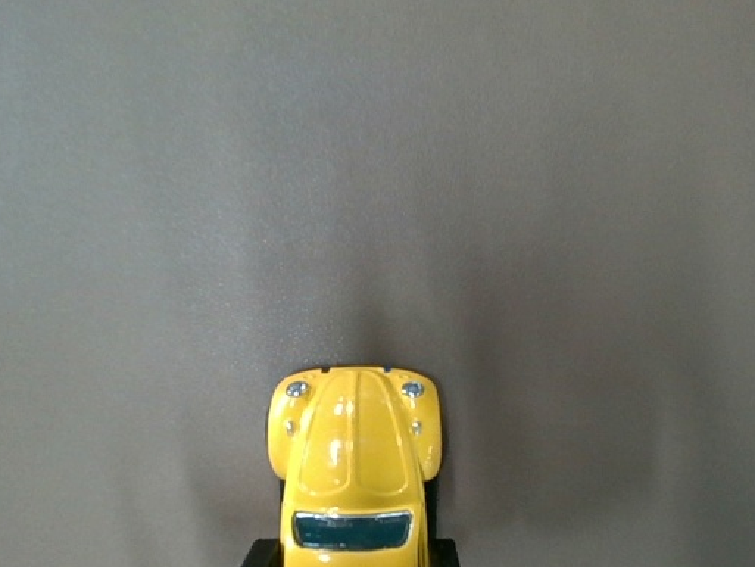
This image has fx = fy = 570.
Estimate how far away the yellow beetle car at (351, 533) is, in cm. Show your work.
True size: about 3.7 cm
Endpoints: (280, 533), (427, 533)
Size in pixels = 427 - 280 = 147 px
Depth = focal length * true size / size in pixels = 570 * 3.7 / 147 = 14.3 cm
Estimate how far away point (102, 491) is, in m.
0.171
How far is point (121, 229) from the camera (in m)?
0.163
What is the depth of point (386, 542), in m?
0.139
